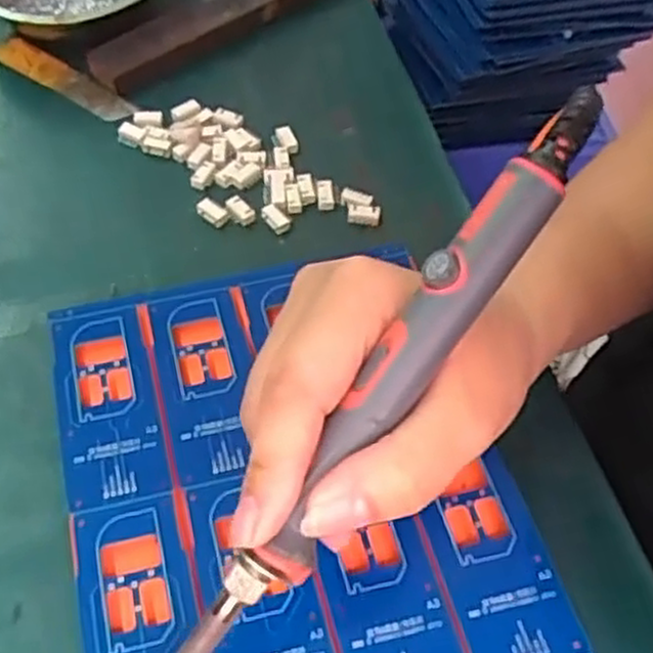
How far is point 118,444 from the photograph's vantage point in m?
0.294

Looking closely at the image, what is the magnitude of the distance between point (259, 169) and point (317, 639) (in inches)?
9.63

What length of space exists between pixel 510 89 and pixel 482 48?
9.8 centimetres

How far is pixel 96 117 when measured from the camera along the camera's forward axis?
1.440 ft

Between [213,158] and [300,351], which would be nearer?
[300,351]

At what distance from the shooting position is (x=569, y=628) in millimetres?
265

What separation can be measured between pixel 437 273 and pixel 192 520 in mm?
130

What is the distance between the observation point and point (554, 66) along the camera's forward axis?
811 millimetres

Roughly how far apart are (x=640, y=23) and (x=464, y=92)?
17.2cm

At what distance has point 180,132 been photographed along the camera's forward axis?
0.423 meters

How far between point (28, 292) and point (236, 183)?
0.120 metres

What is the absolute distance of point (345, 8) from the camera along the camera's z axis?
49.3 cm

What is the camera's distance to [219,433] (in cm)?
29.9

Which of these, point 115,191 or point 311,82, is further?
point 311,82

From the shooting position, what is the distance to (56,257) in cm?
37.6

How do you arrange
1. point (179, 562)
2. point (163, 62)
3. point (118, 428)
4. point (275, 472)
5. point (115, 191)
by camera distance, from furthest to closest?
point (163, 62) > point (115, 191) > point (118, 428) > point (179, 562) > point (275, 472)

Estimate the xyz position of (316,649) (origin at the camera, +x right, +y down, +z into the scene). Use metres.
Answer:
(-0.003, 0.105, 0.255)

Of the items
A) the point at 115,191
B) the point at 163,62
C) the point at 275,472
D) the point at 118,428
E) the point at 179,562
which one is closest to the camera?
the point at 275,472

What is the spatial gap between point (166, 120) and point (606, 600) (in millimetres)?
320

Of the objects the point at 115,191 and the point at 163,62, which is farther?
the point at 163,62

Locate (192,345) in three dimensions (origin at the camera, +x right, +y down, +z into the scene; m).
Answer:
(-0.055, 0.008, 0.323)

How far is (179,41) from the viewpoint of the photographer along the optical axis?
1.492 feet

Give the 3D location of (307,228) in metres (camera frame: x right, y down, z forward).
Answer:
(-0.010, -0.049, 0.397)
